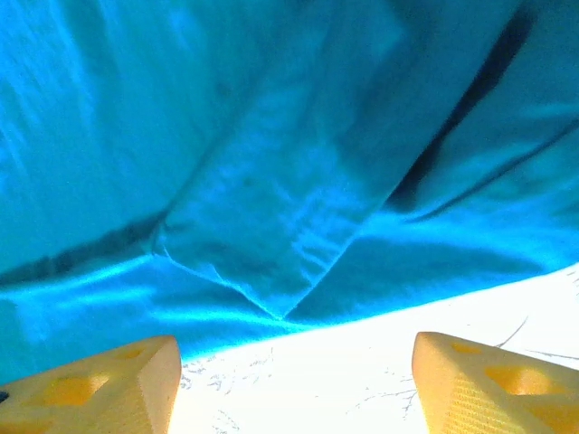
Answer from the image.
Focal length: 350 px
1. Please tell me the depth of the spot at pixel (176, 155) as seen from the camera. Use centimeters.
About 18.5 centimeters.
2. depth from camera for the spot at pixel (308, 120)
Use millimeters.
About 143 millimeters.
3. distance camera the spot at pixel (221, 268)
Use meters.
About 0.176 meters.
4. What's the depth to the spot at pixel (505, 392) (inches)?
About 2.4 inches.
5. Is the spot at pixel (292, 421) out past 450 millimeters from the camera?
Nope.
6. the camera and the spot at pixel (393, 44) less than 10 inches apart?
Yep.
